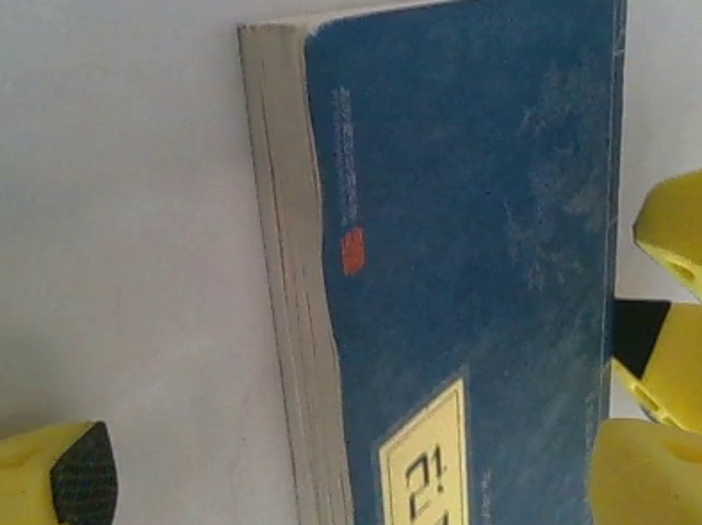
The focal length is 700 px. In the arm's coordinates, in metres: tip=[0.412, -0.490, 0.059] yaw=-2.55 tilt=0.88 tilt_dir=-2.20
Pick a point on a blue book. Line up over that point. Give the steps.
Blue book: pixel (481, 303)
Spot straight below the gripper: (201, 385)
Error right in the picture ≈ 0.062 m
Error up in the picture ≈ 0.001 m
Picture right, in the arm's axes = (cos(yaw), sin(yaw)) = (cos(-2.55), sin(-2.55)) = (-0.830, -0.558)
Picture up, in the arm's axes = (-sin(yaw), cos(yaw)) = (0.558, -0.830)
Move = error right × picture right + error up × picture up = 0.062 × (-0.830, -0.558) + 0.001 × (0.558, -0.830) = (-0.051, -0.035) m
New position = tip + move = (0.412, -0.490) + (-0.051, -0.035) = (0.361, -0.525) m
Distance to move = √((-0.051)² + (-0.035)²) = 0.062 m
Already lined up (within 0.02 m)? 0.062 ≥ 0.02, so no
